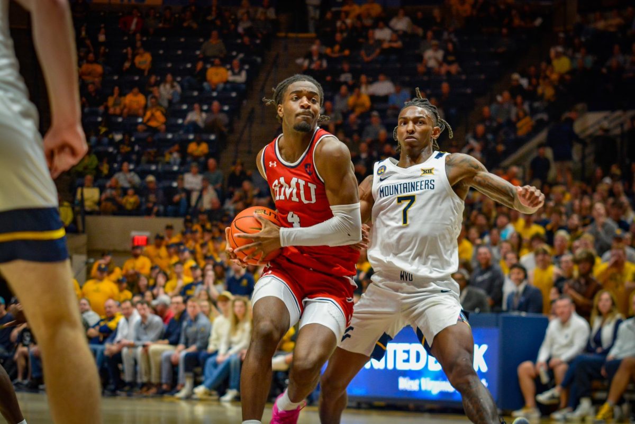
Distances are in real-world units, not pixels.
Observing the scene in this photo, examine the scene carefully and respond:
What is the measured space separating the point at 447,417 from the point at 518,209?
183 inches

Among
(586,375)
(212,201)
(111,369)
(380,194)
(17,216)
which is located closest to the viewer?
(17,216)

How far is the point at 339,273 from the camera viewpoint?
4.76m

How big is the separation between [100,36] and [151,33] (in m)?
1.28

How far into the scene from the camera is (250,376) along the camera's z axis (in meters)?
4.20

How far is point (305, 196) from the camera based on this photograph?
474 centimetres

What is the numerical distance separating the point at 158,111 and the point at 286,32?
4.48 m

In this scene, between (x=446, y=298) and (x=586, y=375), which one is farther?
(x=586, y=375)

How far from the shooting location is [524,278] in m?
9.77

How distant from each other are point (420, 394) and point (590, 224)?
13.4ft

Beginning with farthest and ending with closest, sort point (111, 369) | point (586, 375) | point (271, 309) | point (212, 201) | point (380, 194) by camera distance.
point (212, 201), point (111, 369), point (586, 375), point (380, 194), point (271, 309)

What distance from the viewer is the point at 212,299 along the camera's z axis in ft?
39.2

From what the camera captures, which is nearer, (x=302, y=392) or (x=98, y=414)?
(x=98, y=414)

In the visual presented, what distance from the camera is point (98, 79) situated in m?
19.8

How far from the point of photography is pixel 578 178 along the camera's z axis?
611 inches

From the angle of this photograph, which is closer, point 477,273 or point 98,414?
point 98,414

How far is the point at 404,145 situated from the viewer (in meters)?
5.22

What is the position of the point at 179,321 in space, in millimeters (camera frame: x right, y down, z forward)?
(-2029, 1606, 11773)

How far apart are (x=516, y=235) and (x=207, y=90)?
10.6 meters

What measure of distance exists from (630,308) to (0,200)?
828 centimetres

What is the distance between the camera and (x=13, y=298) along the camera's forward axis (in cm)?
1341

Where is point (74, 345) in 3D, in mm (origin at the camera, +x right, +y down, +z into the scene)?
(-725, 399, 2395)

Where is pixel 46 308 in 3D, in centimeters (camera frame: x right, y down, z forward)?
(-80, 29, 237)
